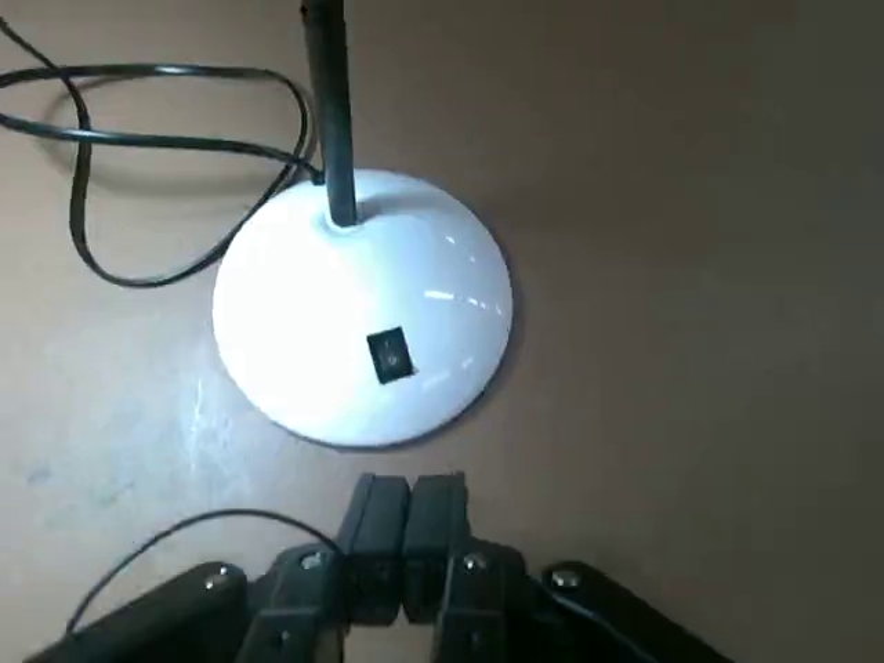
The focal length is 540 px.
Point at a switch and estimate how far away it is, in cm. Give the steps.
Location: (390, 355)
Opposite edges: (383, 332), (397, 378)
Size in the image = √((397 - 383)² + (378 - 332)²) = 48 px
Actual size ≈ 2.2 cm
Depth = focal length × actual size / size in the image = 540 × 2.2 / 48 = 24.8 cm
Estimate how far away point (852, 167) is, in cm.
32.1
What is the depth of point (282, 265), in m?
0.25
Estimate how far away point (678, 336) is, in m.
0.27
